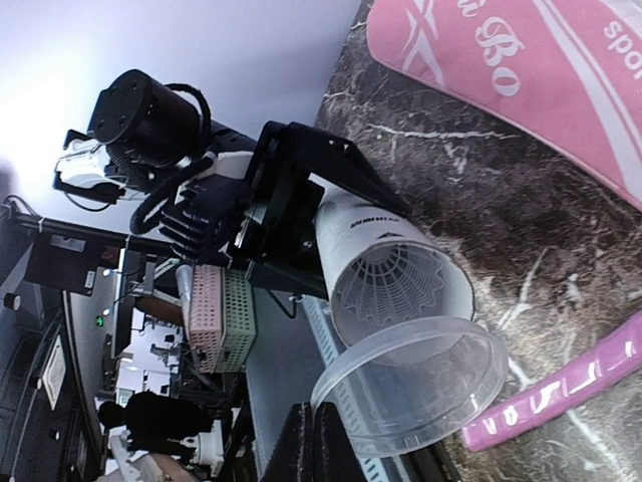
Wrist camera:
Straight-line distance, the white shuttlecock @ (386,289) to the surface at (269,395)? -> 57.8 centimeters
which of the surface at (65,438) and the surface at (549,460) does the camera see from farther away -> the surface at (65,438)
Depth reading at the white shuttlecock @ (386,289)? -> 18.7 centimeters
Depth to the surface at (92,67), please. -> 58.0 centimeters
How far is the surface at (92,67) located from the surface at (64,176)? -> 38.1 centimeters
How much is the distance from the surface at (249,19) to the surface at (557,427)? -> 79.8 centimeters
